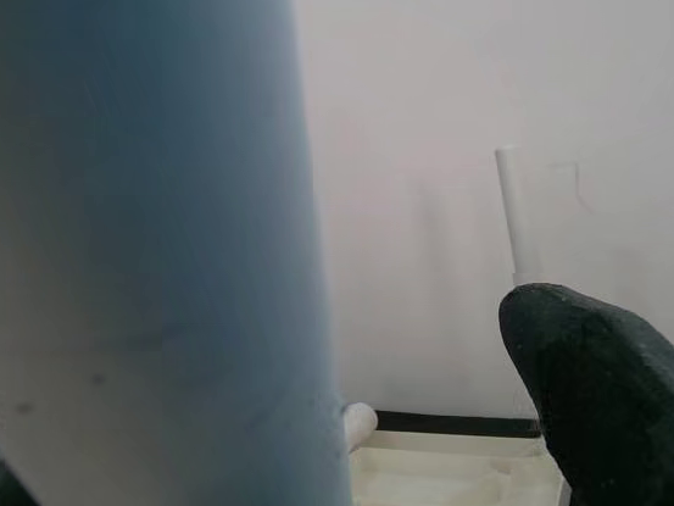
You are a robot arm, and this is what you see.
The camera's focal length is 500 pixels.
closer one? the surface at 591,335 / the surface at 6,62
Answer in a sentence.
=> Of the surface at 591,335 and the surface at 6,62, nearest the camera position is the surface at 591,335.
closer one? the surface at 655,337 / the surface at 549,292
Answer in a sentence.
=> Of the surface at 655,337 and the surface at 549,292, nearest the camera position is the surface at 655,337.
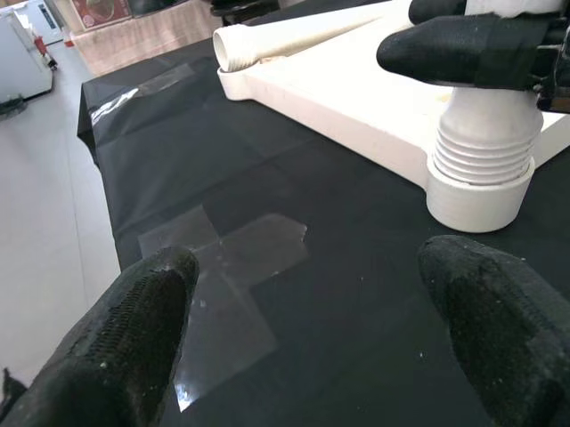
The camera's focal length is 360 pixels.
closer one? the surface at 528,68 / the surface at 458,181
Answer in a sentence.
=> Of the surface at 528,68 and the surface at 458,181, nearest the camera position is the surface at 528,68.
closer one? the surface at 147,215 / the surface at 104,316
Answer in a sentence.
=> Of the surface at 147,215 and the surface at 104,316, nearest the camera position is the surface at 104,316.
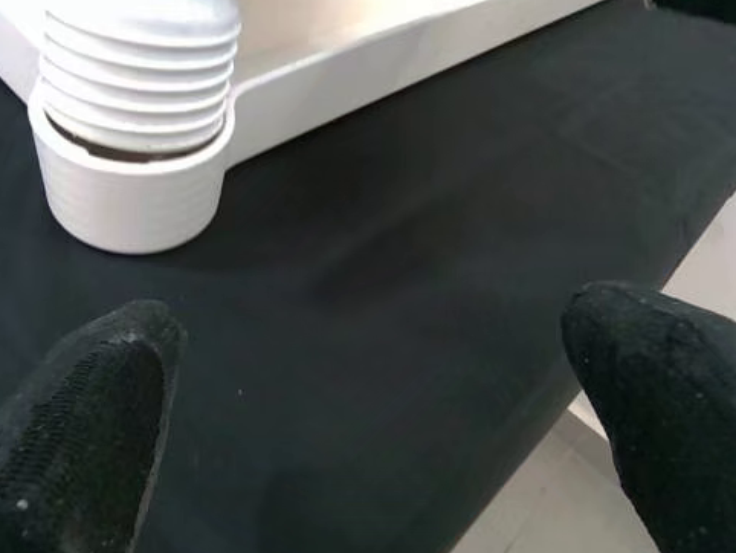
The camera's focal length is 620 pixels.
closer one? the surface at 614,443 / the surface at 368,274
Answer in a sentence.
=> Of the surface at 614,443 and the surface at 368,274, nearest the camera position is the surface at 614,443.
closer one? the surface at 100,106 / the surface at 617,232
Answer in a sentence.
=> Of the surface at 100,106 and the surface at 617,232, nearest the camera position is the surface at 100,106.
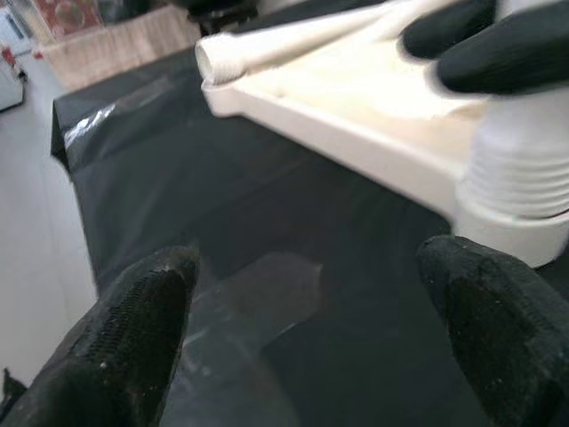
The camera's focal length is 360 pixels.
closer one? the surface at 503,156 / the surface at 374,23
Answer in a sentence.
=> Of the surface at 503,156 and the surface at 374,23, nearest the camera position is the surface at 503,156.
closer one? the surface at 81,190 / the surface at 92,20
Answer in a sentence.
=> Of the surface at 81,190 and the surface at 92,20, nearest the camera position is the surface at 81,190.
